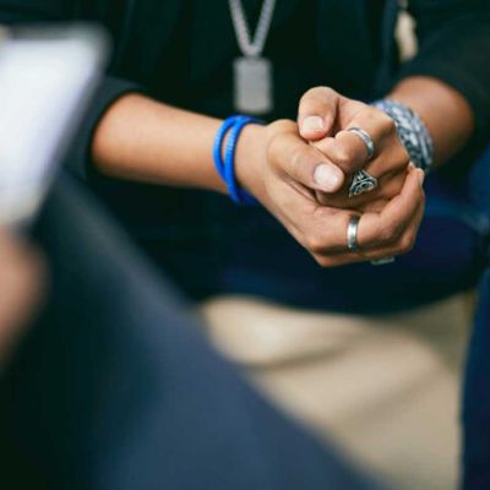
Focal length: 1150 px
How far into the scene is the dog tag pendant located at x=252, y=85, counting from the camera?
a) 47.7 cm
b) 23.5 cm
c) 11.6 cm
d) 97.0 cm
d

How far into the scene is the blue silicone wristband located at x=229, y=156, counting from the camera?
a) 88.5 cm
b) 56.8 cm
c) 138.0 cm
a

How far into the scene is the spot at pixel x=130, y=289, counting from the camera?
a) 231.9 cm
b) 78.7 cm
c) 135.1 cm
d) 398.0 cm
b

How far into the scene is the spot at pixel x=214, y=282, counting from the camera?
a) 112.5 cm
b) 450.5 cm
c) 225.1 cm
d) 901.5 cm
a

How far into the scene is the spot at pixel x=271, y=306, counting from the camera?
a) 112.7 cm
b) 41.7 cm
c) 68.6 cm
a

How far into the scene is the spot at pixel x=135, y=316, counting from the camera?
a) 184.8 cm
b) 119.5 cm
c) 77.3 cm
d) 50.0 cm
c

